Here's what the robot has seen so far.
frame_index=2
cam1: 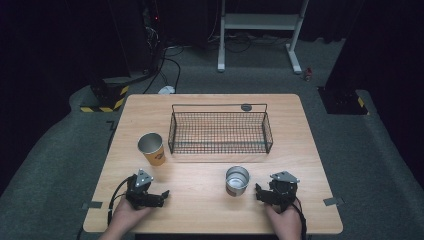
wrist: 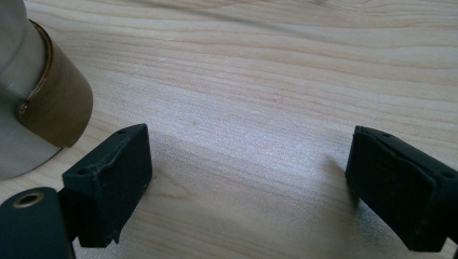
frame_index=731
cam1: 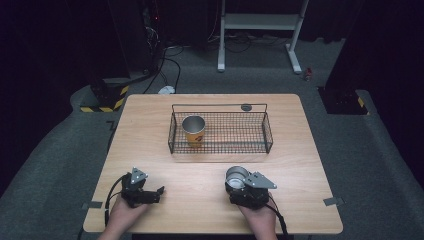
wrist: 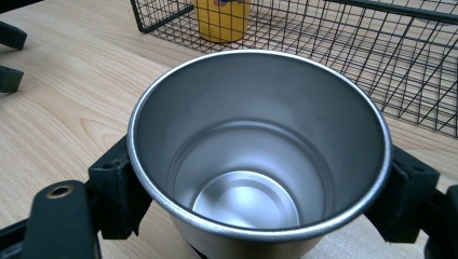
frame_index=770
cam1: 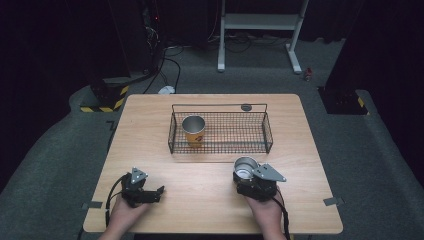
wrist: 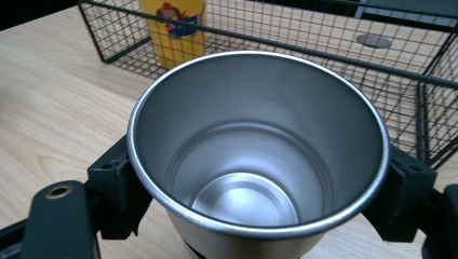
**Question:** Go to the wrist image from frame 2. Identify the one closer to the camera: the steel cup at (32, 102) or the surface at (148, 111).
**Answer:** The steel cup at (32, 102) is nearer the lens.

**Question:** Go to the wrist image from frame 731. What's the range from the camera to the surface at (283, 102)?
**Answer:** About 9.7 centimeters from the camera.

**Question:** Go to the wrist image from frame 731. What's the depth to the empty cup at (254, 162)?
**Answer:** I'd say 11.7 centimeters.

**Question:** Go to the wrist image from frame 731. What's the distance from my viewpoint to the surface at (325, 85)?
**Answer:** The camera is 8.4 centimeters from the surface at (325, 85).

